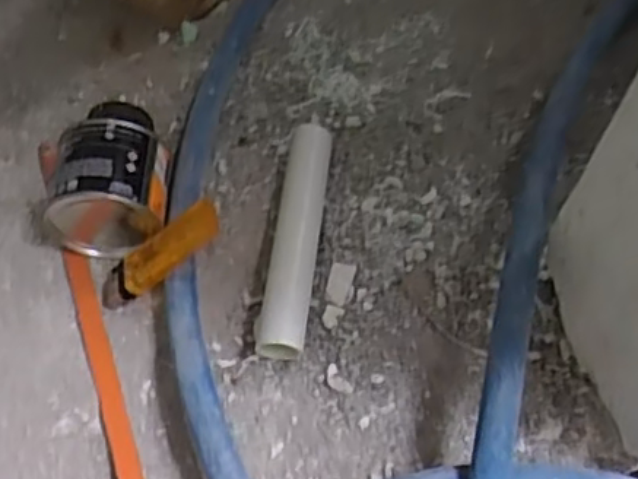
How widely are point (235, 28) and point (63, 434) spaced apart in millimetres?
294

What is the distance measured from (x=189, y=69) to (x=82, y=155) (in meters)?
0.14

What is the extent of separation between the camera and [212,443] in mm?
405

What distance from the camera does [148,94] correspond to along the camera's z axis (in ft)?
1.82

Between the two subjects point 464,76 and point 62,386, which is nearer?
point 62,386

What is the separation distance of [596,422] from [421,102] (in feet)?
0.77

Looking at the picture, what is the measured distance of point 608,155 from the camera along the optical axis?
1.251 ft

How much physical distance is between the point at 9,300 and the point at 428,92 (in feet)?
0.99

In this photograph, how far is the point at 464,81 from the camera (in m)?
0.58

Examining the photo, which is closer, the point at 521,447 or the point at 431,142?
the point at 521,447

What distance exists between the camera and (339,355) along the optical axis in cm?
47.0

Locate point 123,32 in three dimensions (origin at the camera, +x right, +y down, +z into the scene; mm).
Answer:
(-139, -146, 586)

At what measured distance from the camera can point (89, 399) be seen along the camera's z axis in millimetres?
440

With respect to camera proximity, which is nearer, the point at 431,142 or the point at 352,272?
the point at 352,272

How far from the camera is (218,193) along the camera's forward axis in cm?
52.2

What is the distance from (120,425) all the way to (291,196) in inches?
6.41

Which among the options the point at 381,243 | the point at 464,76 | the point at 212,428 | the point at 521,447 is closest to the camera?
the point at 212,428

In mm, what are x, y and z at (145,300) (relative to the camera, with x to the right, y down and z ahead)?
(-101, 35, 479)

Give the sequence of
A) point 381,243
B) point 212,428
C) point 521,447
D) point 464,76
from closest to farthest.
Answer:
point 212,428, point 521,447, point 381,243, point 464,76

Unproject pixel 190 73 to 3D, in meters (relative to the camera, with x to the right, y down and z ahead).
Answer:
(-0.087, -0.112, 0.562)

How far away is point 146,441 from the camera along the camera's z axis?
44.1cm

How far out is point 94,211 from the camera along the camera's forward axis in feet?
1.62

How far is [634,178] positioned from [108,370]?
0.28 meters
